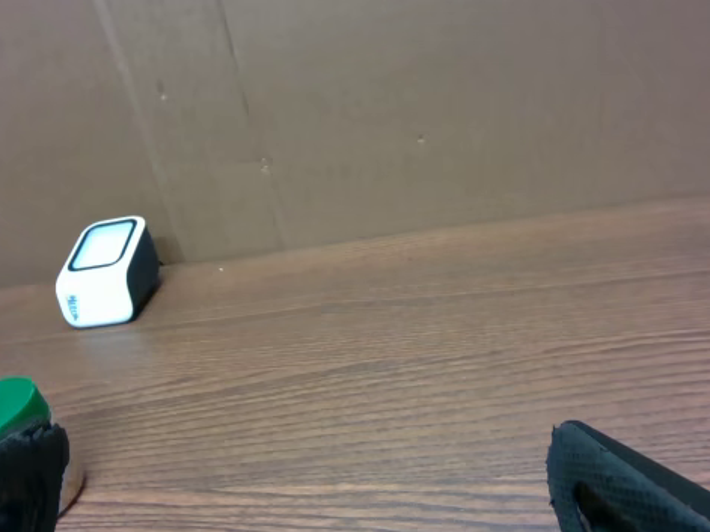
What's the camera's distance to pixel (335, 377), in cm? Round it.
It's roughly 40 cm from the lens.

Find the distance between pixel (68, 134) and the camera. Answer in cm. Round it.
Estimated at 61 cm.

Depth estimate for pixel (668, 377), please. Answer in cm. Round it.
Close to 34 cm.

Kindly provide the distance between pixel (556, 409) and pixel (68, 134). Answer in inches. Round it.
Around 25 in.

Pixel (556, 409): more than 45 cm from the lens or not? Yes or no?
No

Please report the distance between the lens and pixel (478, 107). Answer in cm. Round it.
Pixel (478, 107) sits about 56 cm away.

